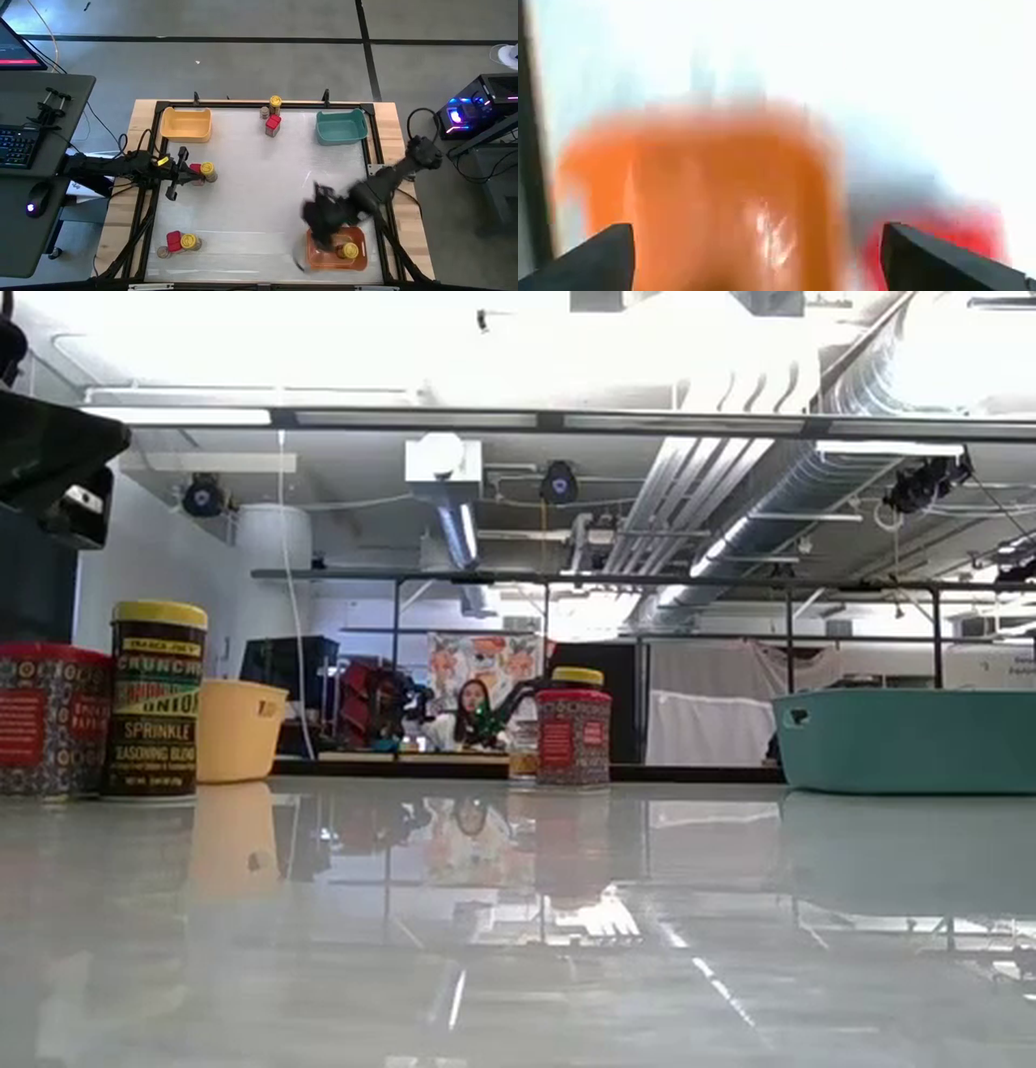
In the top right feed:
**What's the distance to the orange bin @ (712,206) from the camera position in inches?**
12.0

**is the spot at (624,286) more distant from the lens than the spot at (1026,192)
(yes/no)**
No.

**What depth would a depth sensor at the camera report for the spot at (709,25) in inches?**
12.1

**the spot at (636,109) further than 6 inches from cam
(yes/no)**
Yes.

